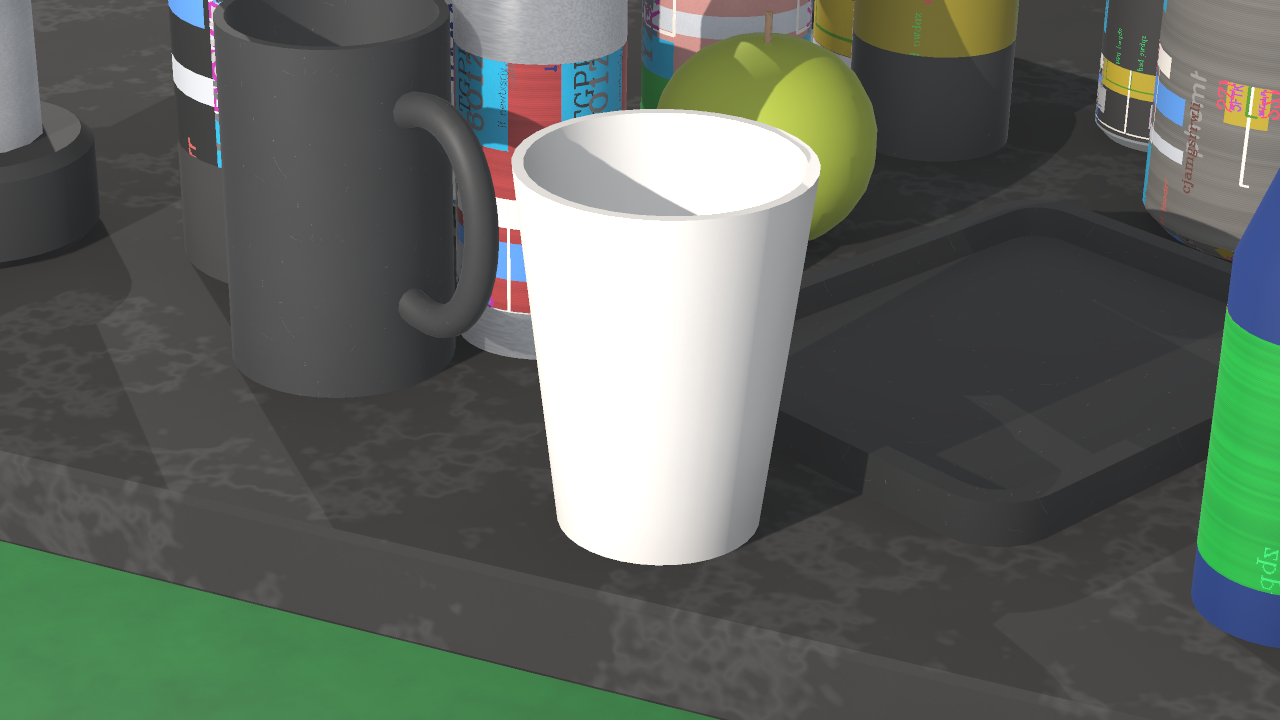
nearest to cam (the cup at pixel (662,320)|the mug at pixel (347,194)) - The cup.
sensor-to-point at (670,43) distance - 889 mm.
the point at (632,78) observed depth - 1016 mm.
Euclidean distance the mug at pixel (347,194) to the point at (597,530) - 130 mm.
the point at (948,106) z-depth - 930 mm.
